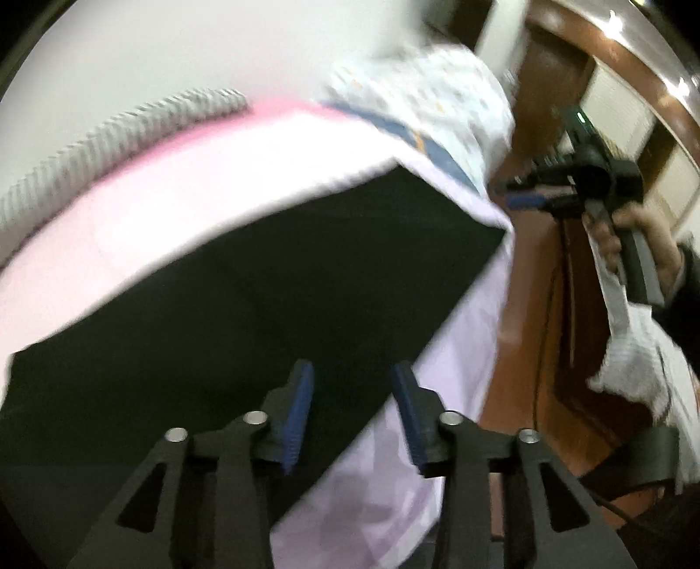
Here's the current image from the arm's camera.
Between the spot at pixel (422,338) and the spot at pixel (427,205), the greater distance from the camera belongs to the spot at pixel (427,205).
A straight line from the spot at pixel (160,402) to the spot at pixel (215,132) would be 41.3 cm long.
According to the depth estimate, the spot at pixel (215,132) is 34.4 cm from the camera.
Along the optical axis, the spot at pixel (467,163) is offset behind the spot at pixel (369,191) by 28.3 cm.
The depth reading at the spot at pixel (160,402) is 13.1 cm.
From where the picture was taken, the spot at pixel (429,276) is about 24.7 cm away.
